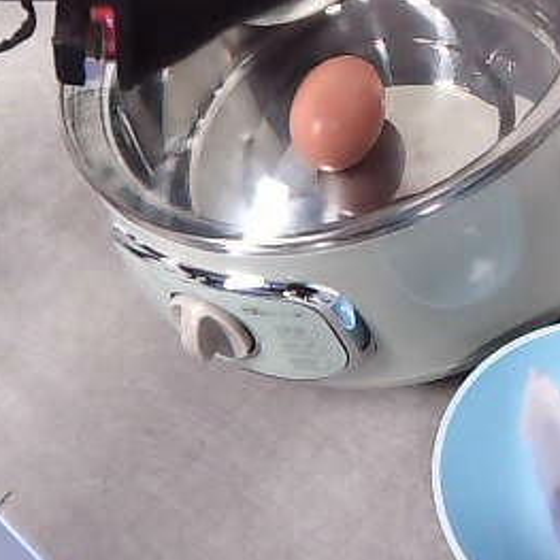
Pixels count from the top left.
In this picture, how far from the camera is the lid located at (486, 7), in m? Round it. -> 0.44 m
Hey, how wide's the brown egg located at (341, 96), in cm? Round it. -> 4 cm
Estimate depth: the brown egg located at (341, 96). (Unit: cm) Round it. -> 42 cm
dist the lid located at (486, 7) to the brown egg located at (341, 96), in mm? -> 81 mm
